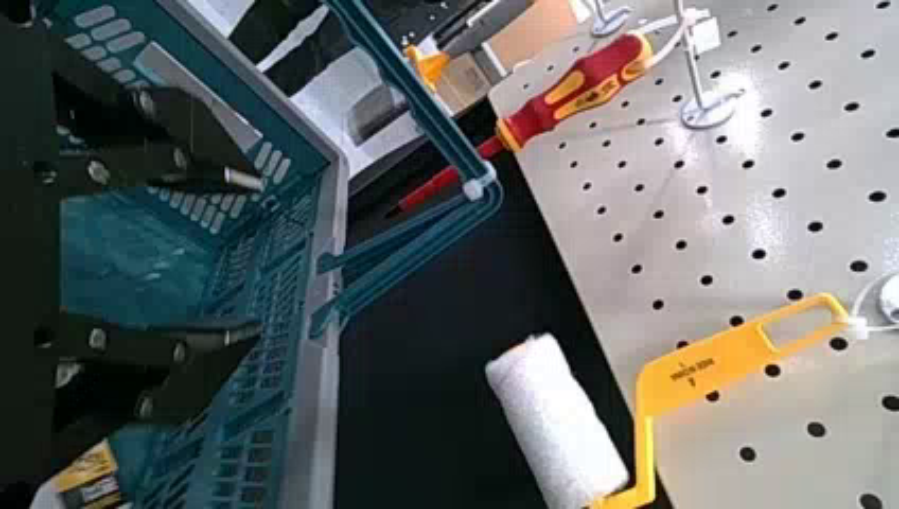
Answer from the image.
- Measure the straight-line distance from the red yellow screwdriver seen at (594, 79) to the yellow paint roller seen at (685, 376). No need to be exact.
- 173 millimeters
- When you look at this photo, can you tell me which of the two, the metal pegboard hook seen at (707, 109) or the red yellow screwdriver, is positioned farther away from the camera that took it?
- the metal pegboard hook
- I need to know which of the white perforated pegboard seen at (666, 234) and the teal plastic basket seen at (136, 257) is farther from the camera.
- the teal plastic basket
